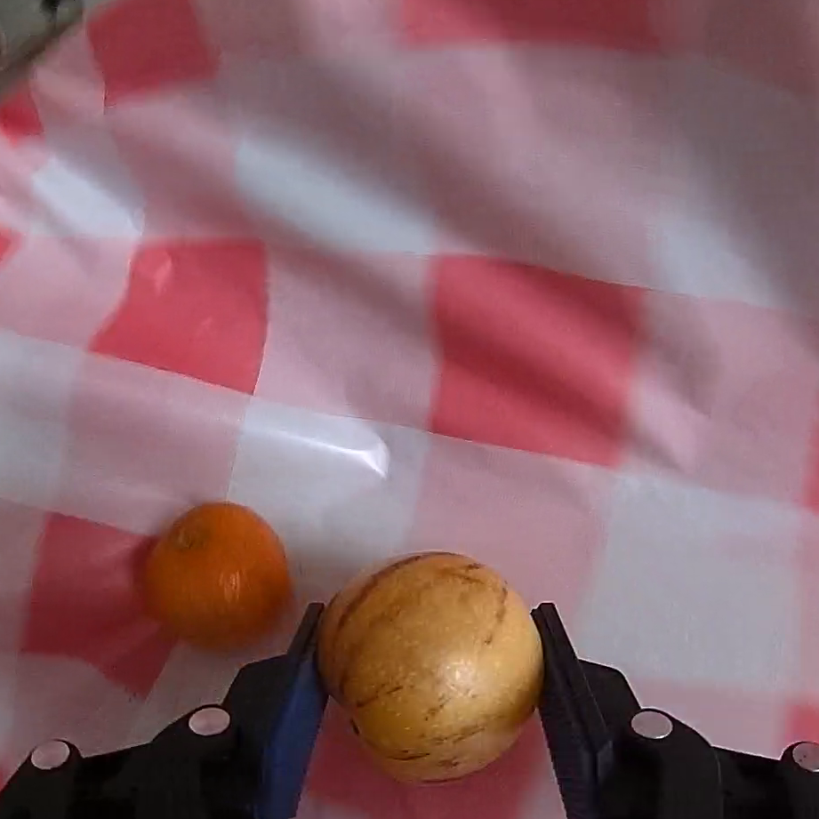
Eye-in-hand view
Please work out how wide the yellow-brown streaked fruit at (429, 670) is.
1: 4.1 centimetres
2: 2.7 centimetres
=> 1
Tell me how far into the scene the yellow-brown streaked fruit at (429, 670) sits, measured from the camera.
1: 9.2 centimetres
2: 4.7 centimetres
3: 2.4 centimetres
4: 18.3 centimetres
=> 1
how far between the yellow-brown streaked fruit at (429, 670) and the orange at (217, 574)
1: 15.3 centimetres
2: 7.3 centimetres
=> 2
